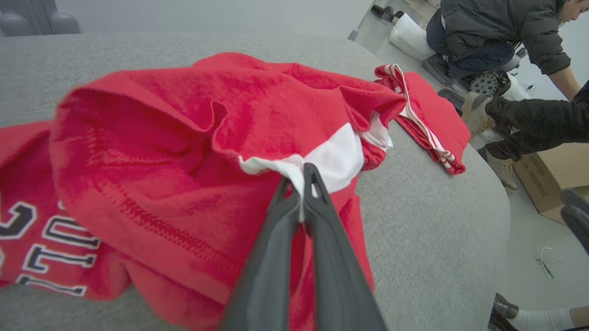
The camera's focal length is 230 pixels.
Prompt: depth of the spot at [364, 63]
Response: ~42.4 centimetres.

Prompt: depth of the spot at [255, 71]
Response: ~13.7 centimetres.

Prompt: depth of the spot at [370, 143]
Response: ~19.5 centimetres.

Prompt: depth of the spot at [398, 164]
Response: ~26.8 centimetres.

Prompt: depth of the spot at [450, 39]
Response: ~141.3 centimetres.

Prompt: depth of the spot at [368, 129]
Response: ~19.3 centimetres.

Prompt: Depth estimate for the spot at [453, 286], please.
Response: ~20.9 centimetres.

